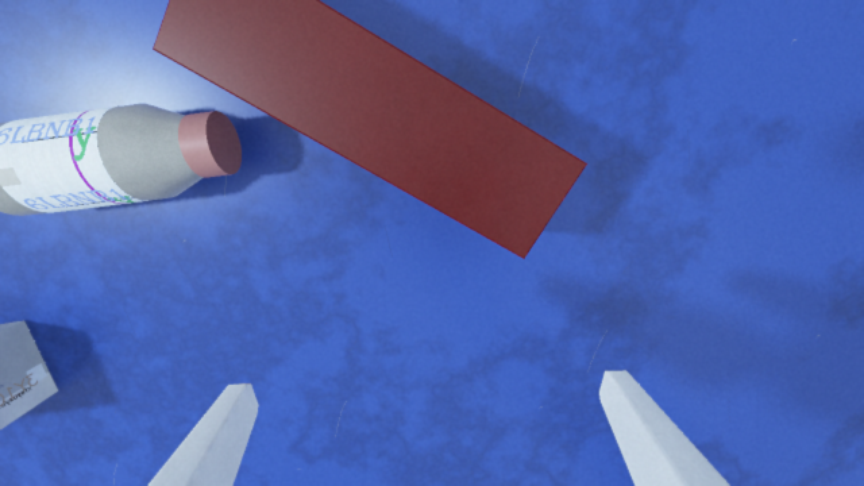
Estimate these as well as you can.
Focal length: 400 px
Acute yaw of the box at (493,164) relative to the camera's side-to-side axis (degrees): 30
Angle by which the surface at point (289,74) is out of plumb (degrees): 90
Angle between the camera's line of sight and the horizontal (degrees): 75
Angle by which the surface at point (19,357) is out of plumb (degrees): 0
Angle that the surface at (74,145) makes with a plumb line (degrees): 73
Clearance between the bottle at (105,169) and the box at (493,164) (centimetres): 1.7
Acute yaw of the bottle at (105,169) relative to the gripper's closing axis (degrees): 6
